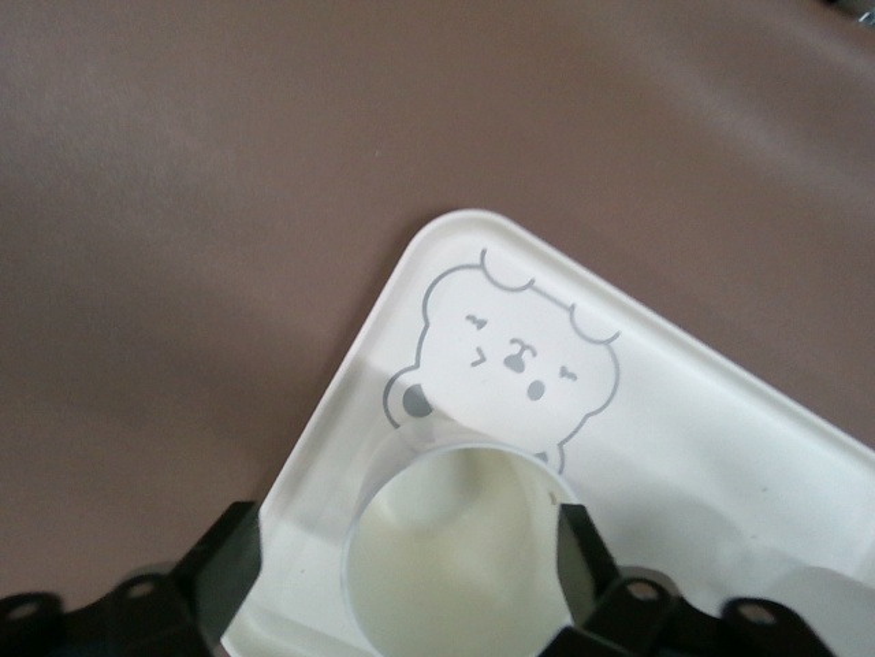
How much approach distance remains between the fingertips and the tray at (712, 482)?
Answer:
10.0 cm
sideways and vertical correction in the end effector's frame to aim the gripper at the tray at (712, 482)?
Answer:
14.7 cm right, 2.1 cm down
